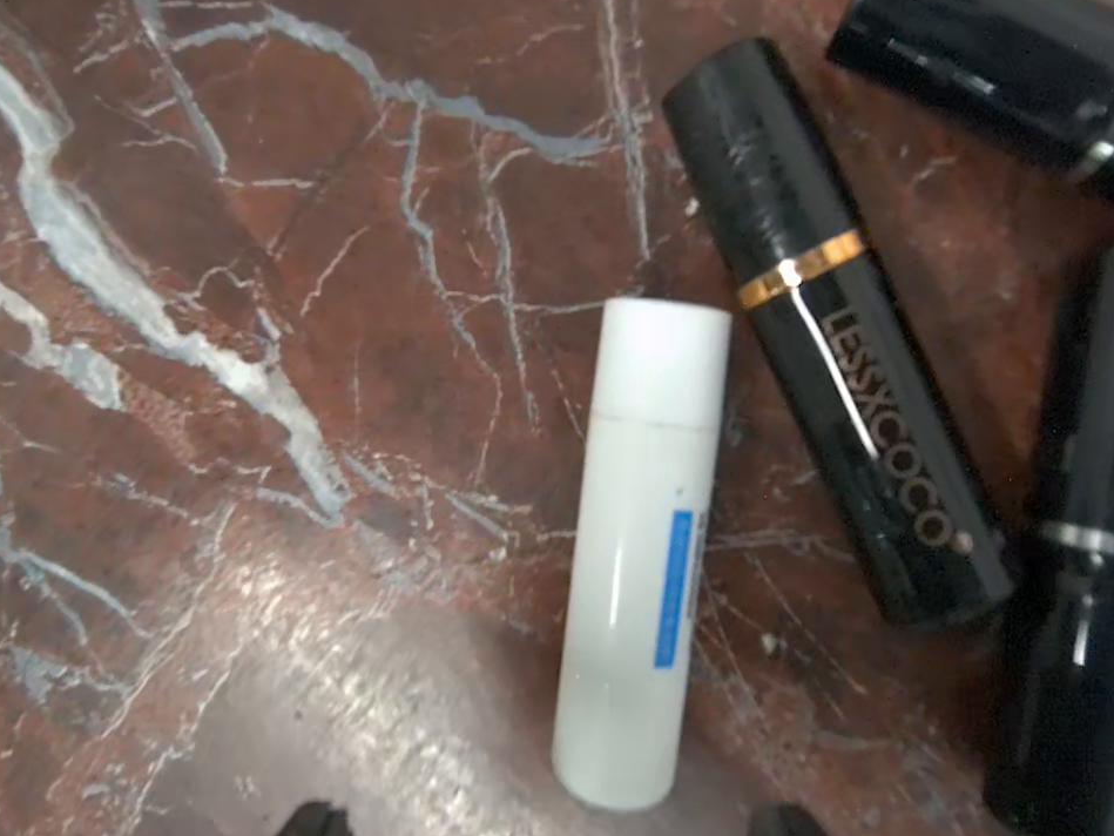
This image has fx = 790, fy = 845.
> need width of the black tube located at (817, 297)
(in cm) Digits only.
1.8
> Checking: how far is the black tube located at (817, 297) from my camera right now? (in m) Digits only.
0.107
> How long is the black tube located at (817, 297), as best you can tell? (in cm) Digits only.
7.9
